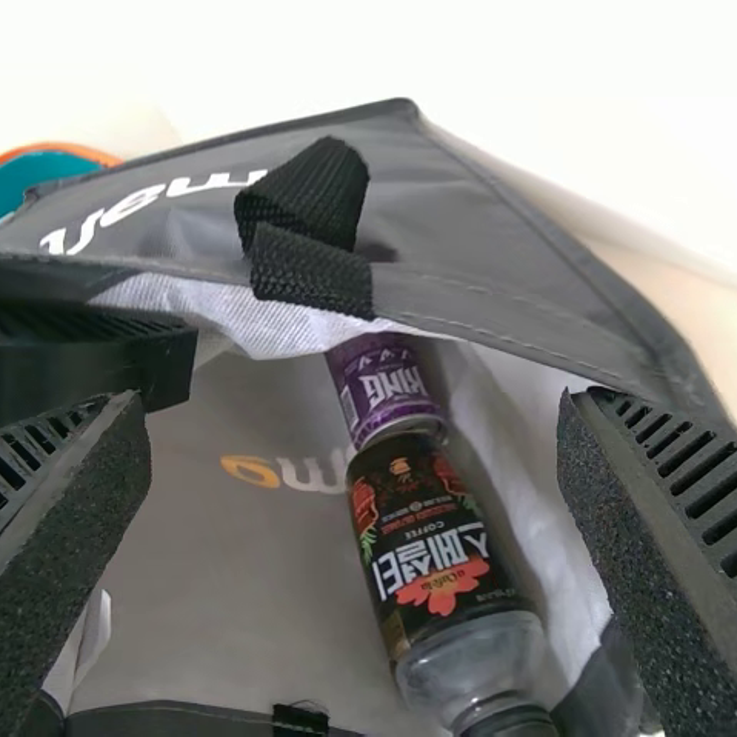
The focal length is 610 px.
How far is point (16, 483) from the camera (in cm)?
8.7
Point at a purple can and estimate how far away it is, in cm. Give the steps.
Location: (385, 397)
Edge pixels: (342, 404), (423, 379)
Span in pixels = √((423 − 342)² + (404 − 379)²) = 85 px
Physical span ≈ 4.9 cm
Depth = focal length × physical span / span in pixels = 610 × 4.9 / 85 = 35.2 cm
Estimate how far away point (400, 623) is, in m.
0.258
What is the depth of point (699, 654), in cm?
6.3
